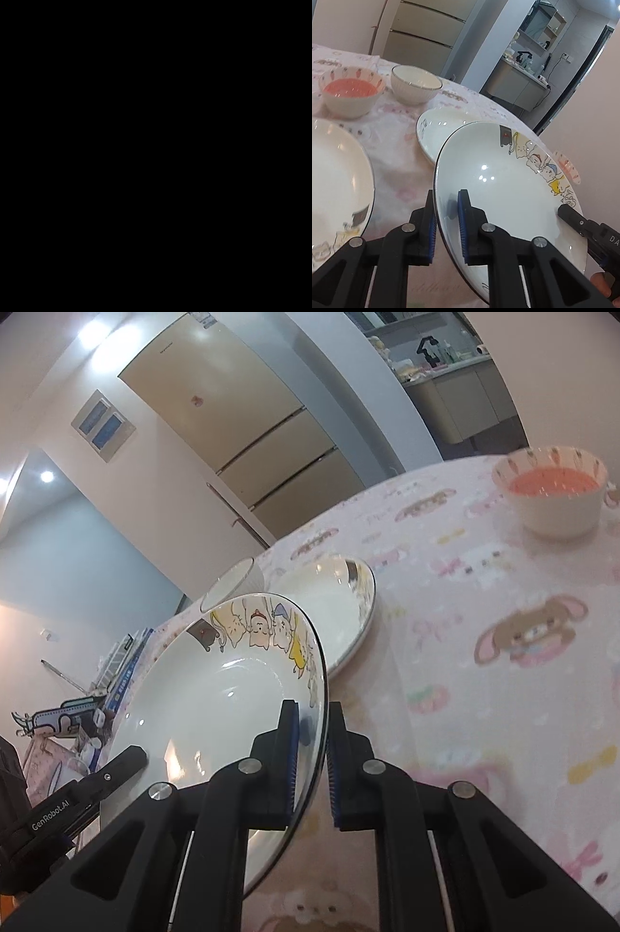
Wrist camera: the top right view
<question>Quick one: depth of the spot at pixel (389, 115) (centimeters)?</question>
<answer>The camera is 29.5 cm from the spot at pixel (389, 115).</answer>
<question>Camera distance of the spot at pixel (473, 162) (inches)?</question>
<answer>Roughly 6.7 in.</answer>
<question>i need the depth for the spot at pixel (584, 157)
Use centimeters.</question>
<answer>Close to 57.9 cm.</answer>
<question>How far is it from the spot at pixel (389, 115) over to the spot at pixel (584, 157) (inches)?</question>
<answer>Looks like 27.3 in.</answer>
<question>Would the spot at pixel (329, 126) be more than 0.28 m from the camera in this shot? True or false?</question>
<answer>false</answer>
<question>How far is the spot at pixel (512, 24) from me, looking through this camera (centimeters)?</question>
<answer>Depth: 116.5 cm.</answer>
